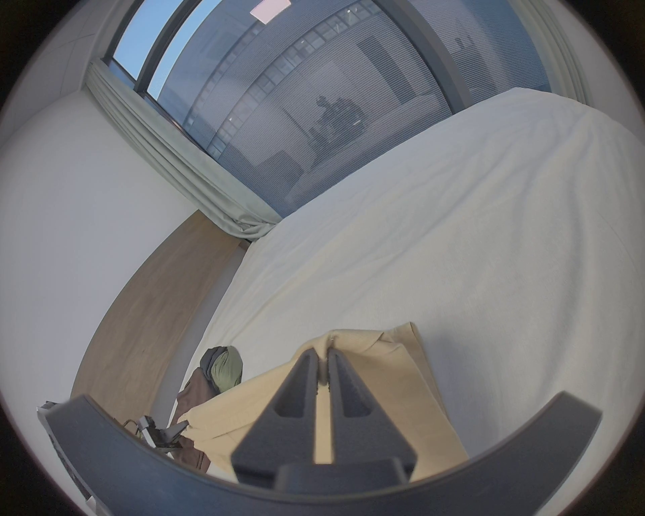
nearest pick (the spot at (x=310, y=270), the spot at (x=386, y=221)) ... spot at (x=386, y=221)
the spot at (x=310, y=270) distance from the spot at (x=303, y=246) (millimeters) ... 166
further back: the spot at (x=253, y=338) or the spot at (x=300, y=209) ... spot at (x=300, y=209)
